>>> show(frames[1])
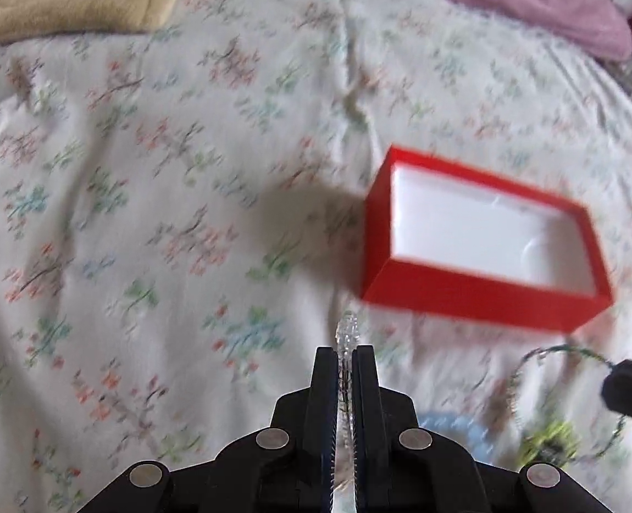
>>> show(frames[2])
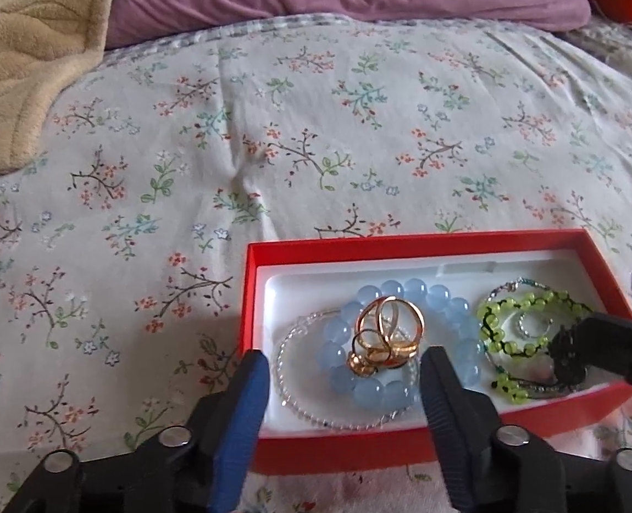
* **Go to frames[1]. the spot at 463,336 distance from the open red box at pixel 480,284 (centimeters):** 5.0
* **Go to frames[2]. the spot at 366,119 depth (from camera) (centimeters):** 32.1
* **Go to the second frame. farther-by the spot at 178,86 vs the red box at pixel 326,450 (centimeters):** 20.2
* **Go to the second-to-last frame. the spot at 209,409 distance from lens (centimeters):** 20.8
